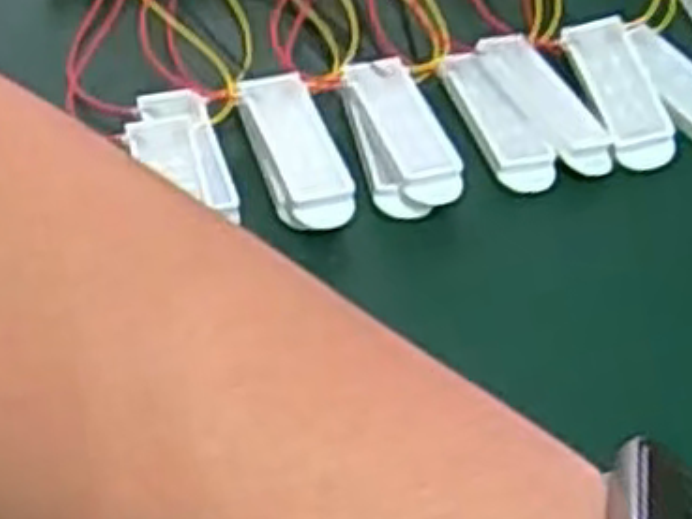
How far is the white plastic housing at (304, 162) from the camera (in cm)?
41.0
